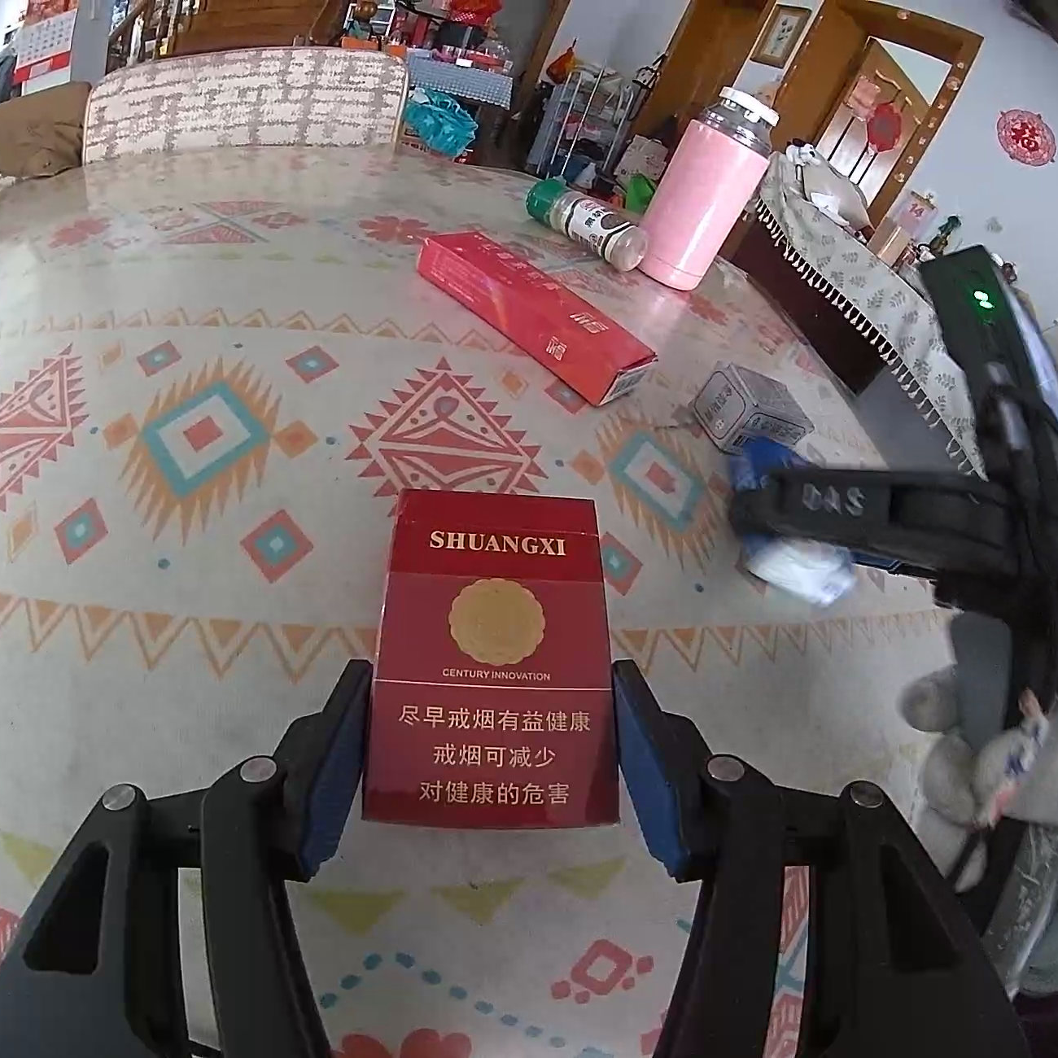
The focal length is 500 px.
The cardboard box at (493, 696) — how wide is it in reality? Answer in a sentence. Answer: For the cardboard box at (493, 696), the width is 0.054 meters.
